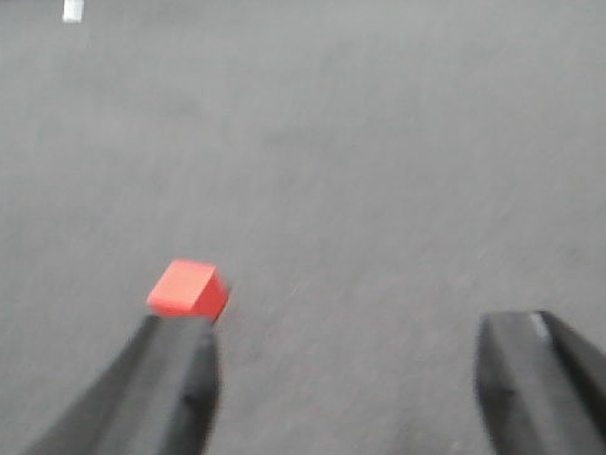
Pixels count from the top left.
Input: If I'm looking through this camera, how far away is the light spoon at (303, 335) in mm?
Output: Not in this picture
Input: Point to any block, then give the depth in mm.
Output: (188, 289), 428 millimetres
